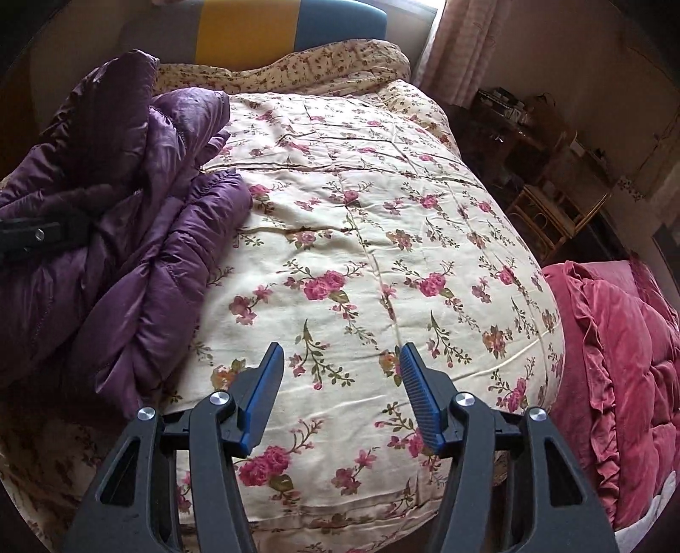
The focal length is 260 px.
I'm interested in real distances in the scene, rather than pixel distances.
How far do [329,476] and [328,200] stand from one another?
8.98 inches

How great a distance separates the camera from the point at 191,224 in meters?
0.141

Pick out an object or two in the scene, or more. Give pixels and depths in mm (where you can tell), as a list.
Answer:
- floral quilt (361,238): 221 mm
- headboard (293,30)
- crumpled pink quilt (628,362)

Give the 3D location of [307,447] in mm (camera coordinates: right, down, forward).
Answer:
(-17, 89, 122)

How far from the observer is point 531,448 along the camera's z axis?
4.7cm

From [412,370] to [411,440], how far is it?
0.070 meters

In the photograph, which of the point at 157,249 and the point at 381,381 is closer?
the point at 157,249

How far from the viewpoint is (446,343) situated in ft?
0.576

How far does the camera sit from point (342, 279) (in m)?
0.190

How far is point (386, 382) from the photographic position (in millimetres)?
152

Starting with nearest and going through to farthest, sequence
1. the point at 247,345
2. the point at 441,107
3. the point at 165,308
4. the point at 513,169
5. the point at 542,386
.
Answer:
the point at 165,308 < the point at 247,345 < the point at 542,386 < the point at 441,107 < the point at 513,169

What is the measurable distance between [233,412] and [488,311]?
0.209 m

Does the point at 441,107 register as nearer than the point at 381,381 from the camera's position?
No

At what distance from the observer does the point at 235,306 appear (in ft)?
0.521

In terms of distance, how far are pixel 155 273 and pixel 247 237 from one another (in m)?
0.094

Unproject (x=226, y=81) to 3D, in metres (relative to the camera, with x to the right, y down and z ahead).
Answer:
(-0.396, -0.718, 0.646)

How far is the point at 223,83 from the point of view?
25.72 inches

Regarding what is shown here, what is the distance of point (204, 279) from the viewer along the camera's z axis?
0.145 m
